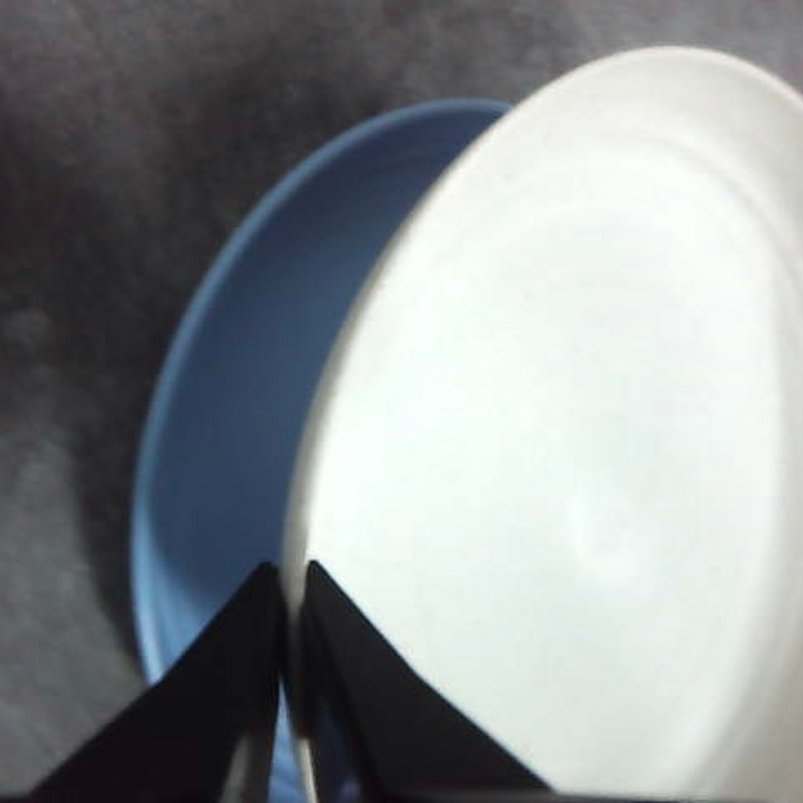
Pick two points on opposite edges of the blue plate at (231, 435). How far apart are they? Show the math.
Physical size ≈ 13.9 cm
Opposite edges: (136, 625), (395, 113)
Size in pixels = √((395 - 136)² + (625 - 113)²) = 574 px
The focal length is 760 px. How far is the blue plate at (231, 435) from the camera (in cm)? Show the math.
Distance from the camera = focal length · physical size / size in pixels = 760 · 13.9 / 574 = 18.4 cm
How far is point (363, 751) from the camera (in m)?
0.07
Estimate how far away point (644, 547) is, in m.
0.19
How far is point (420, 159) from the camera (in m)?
0.20
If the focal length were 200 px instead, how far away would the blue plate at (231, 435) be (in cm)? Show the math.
Distance from the camera = focal length · physical size / size in pixels = 200 · 13.9 / 574 = 4.8 cm
